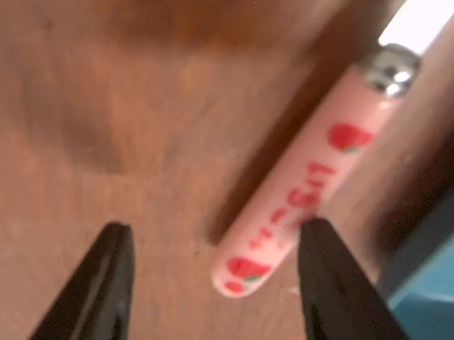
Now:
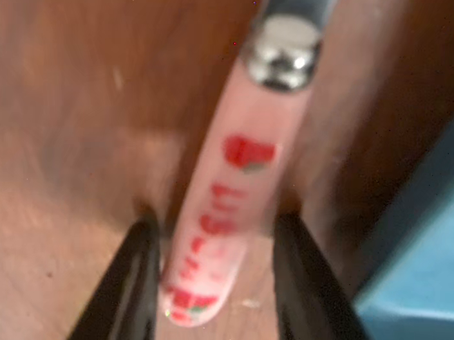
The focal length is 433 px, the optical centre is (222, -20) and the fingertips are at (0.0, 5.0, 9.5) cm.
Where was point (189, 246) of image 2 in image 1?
[268, 217]
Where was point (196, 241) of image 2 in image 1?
[278, 213]
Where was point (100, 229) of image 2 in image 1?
[192, 217]
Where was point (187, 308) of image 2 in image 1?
[243, 277]
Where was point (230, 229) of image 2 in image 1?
[313, 202]
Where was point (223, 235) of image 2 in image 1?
[304, 207]
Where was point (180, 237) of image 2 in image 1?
[256, 211]
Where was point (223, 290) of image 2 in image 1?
[276, 262]
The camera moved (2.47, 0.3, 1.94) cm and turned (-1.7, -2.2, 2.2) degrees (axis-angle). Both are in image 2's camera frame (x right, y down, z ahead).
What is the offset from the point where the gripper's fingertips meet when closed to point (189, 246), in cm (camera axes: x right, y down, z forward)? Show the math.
Same point in image 1: (268, 217)
Lens distortion: small
With the camera's turn undone = (268, 217) rotated by (1.7, 2.2, -2.2) degrees = (293, 200)
Parallax in x = 293 - 189 = 104 px
Pixels from centre = 293 - 222 = 71 px
Depth = (focal length × move right - pixels from centre × move ahead) / parallax = (433 × 2.47 - 71 × 1.94) / 104 = (1069.51 - 137.74) / 104 = 931.77 / 104 = 9.0 cm
Right of the camera ≈ -0.7 cm
Down from the camera ≈ 5.2 cm
From the fingertips = (right, down, depth) - fingertips = (-0.7, 5.2, 9.0) - (0.0, 5.0, 9.5) = (-0.7, 0.2, -0.5) cm
Between the fingers? yes
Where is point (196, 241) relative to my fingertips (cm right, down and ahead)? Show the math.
Same point in image 1: (278, 213)
Lens distortion: small
With the camera's turn undone = (278, 213) rotated by (1.7, 2.2, -2.2) degrees = (303, 195)
Parallax in x = 303 - 196 = 107 px
Pixels from centre = 303 - 222 = 81 px
Depth = (focal length × move right - pixels from centre × move ahead) / parallax = (433 × 2.47 - 81 × 1.94) / 107 = (1069.51 - 157.14) / 107 = 912.37 / 107 = 8.5 cm
Right of the camera ≈ -0.5 cm
Down from the camera ≈ 4.8 cm
From the fingertips = (right, down, depth) - fingertips = (-0.5, 4.8, 8.5) - (0.0, 5.0, 9.5) = (-0.5, -0.2, -1.0) cm
Between the fingers? yes
